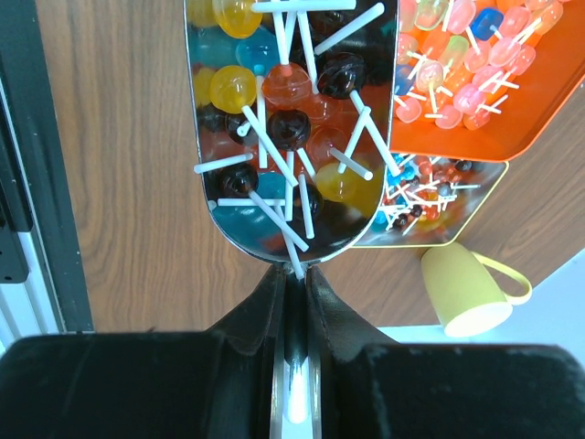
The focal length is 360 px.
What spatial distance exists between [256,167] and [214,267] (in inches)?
12.30

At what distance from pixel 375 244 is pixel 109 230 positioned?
0.874 feet

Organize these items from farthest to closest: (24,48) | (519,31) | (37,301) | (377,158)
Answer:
(37,301), (519,31), (24,48), (377,158)

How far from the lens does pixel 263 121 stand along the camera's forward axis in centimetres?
11.9

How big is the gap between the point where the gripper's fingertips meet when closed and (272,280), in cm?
3.2

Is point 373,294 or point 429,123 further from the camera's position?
point 373,294

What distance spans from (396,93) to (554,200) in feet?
1.012

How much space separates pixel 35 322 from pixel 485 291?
0.532 metres

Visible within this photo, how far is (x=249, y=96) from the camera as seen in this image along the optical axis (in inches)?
4.60

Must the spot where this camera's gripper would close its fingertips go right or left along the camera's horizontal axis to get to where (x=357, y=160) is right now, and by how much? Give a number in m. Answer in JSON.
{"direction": "right", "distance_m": 0.022}

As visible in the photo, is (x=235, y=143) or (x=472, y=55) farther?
(x=472, y=55)

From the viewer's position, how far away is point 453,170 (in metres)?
0.366

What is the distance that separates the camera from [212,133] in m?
0.123

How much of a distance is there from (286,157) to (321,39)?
3.9cm

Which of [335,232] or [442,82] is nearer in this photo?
[335,232]

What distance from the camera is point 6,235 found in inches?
12.48

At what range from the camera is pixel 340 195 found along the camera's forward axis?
0.131 m

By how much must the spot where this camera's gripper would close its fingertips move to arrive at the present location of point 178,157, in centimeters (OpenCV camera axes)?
(-10.2, -7.5, 15.6)

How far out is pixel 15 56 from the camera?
9.07 inches

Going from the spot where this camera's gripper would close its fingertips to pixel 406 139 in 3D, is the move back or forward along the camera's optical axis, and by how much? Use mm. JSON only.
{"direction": "forward", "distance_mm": 143}

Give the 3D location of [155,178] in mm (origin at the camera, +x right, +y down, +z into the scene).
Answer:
(-127, -41, 317)

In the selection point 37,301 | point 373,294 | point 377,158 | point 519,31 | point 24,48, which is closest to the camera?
point 377,158

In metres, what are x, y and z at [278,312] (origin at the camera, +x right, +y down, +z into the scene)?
(-0.005, 0.022, 0.092)

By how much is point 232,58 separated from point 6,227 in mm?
308

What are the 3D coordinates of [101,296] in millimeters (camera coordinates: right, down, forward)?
(-234, 85, 422)

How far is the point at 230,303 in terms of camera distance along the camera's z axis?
0.484m

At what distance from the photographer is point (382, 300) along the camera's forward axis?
560 millimetres
